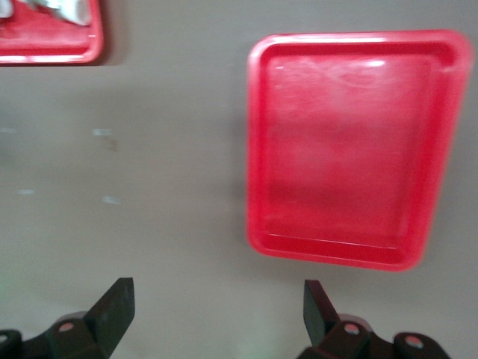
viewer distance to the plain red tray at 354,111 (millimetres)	405
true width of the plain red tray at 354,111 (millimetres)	264
